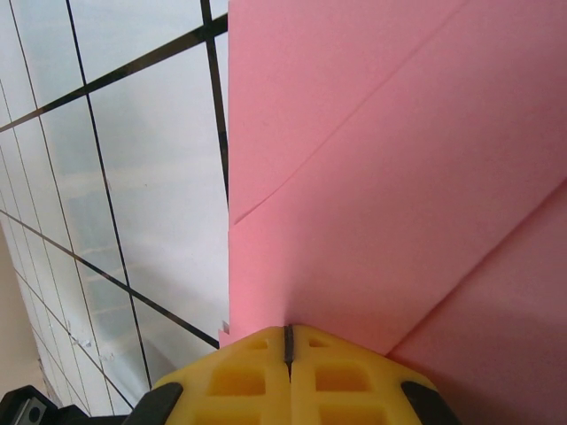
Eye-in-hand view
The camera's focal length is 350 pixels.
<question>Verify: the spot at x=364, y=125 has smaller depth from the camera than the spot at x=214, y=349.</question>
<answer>Yes.</answer>
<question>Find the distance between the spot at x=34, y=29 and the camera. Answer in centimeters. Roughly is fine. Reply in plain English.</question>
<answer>The camera sees the spot at x=34, y=29 at a depth of 19 cm.</answer>
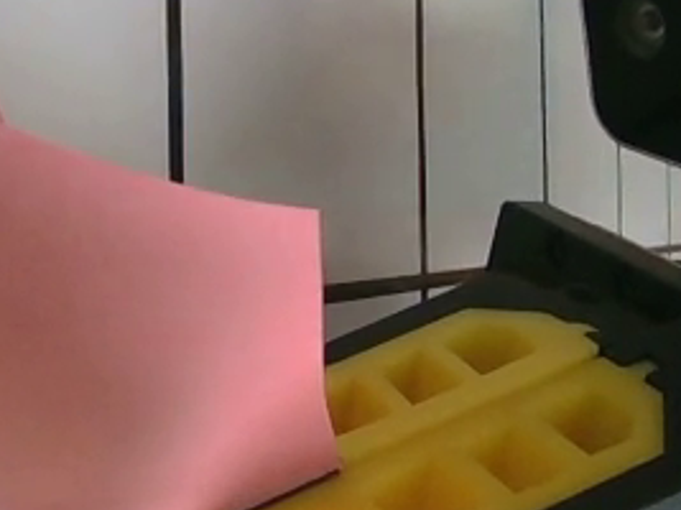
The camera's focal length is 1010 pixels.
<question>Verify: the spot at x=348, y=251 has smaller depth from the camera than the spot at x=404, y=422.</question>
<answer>No.</answer>
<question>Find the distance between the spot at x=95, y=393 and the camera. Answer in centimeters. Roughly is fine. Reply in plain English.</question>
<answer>The camera sees the spot at x=95, y=393 at a depth of 10 cm.</answer>
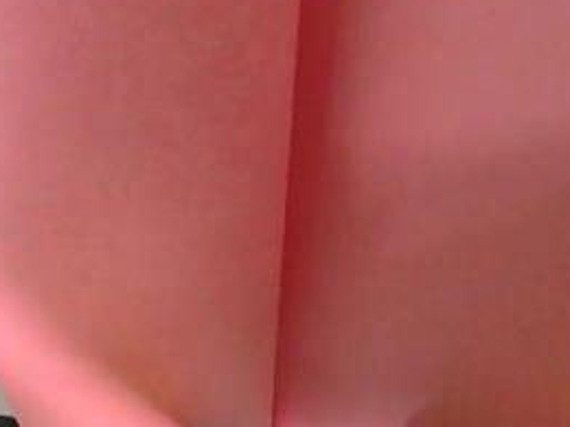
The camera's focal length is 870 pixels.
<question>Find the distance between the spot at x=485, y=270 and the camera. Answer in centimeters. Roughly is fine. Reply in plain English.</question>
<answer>The camera sees the spot at x=485, y=270 at a depth of 7 cm.</answer>
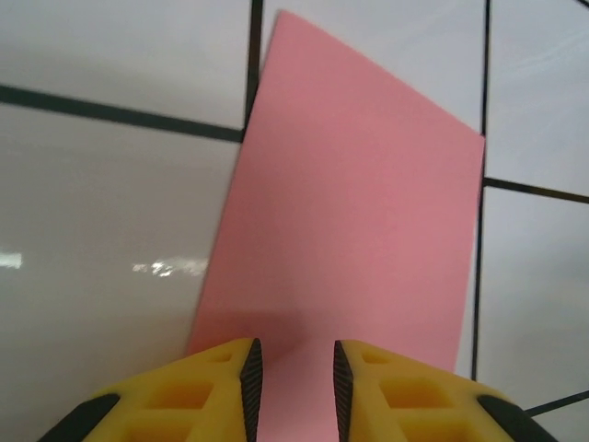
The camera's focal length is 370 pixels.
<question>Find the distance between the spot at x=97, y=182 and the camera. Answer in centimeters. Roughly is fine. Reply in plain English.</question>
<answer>The camera sees the spot at x=97, y=182 at a depth of 8 cm.</answer>
